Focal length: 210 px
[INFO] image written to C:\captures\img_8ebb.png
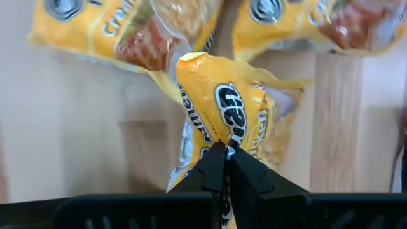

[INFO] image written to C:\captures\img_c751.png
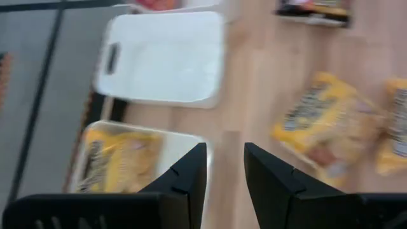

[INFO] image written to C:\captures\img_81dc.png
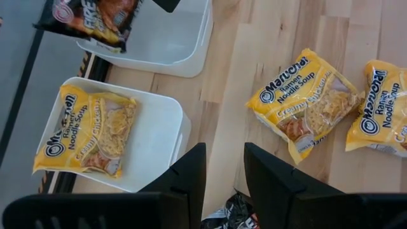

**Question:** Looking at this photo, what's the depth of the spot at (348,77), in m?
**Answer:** About 0.314 m.

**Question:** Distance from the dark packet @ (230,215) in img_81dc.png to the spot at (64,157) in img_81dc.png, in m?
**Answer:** About 0.238 m.

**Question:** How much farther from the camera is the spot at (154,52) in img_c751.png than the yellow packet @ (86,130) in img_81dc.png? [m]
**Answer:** 0.113 m.

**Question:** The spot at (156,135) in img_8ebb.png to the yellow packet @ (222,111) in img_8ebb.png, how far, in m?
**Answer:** About 0.092 m.

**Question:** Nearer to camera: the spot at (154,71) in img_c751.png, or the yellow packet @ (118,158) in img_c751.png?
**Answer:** The yellow packet @ (118,158) in img_c751.png.

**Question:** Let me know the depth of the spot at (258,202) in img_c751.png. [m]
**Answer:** About 0.083 m.

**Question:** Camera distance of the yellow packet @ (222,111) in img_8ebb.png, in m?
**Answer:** About 0.102 m.

